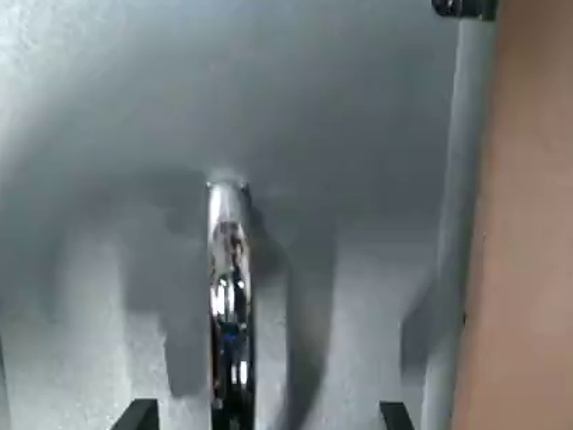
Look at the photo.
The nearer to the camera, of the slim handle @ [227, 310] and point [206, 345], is the slim handle @ [227, 310].
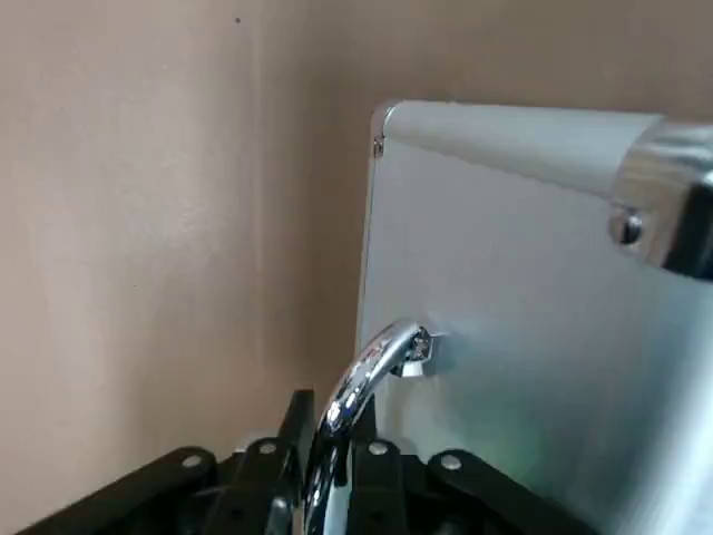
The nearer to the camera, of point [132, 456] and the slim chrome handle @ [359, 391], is the slim chrome handle @ [359, 391].
